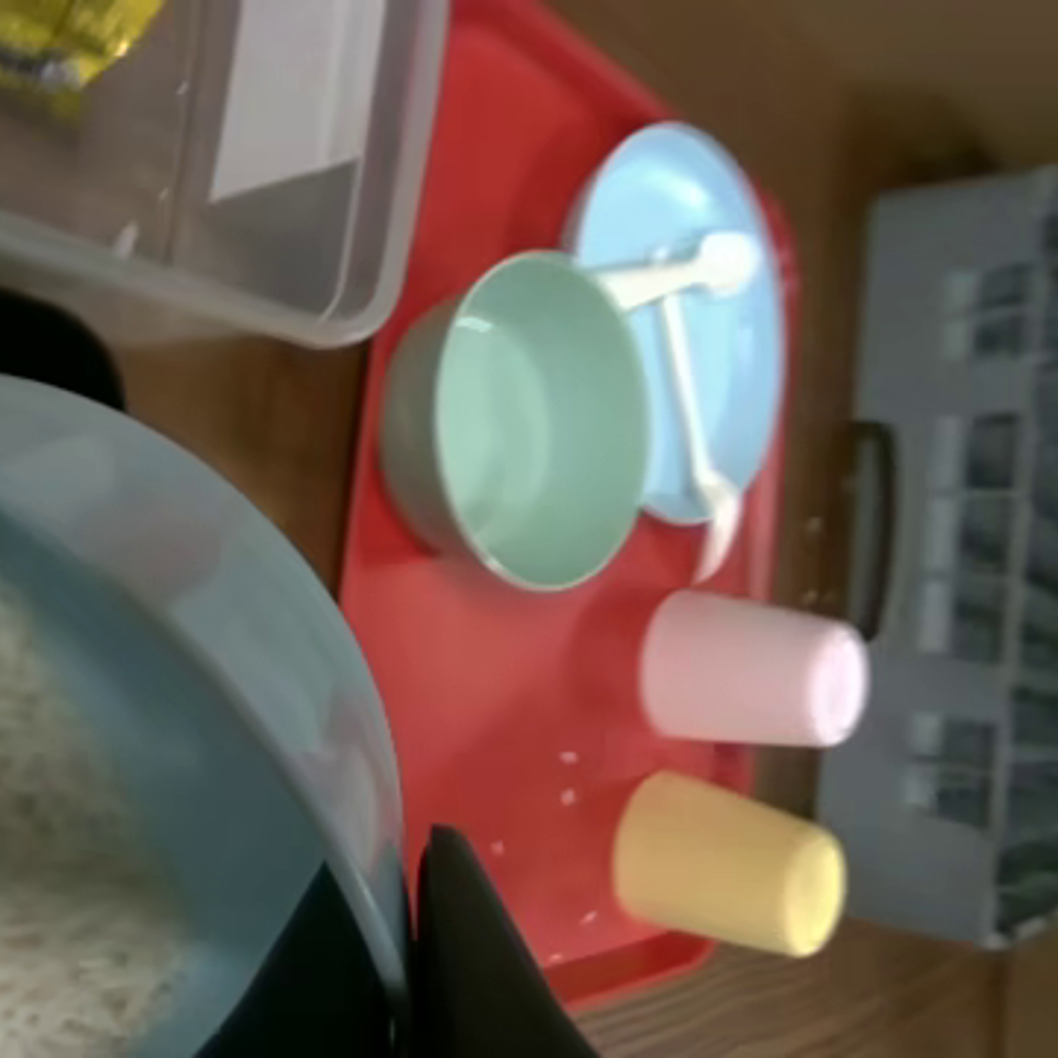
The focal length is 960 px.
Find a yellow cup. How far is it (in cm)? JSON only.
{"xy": [733, 868], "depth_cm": 41.2}
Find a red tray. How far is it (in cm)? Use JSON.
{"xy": [504, 665], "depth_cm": 38.9}
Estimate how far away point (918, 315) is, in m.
0.611
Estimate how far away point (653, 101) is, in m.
0.427
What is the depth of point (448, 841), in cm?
8.8
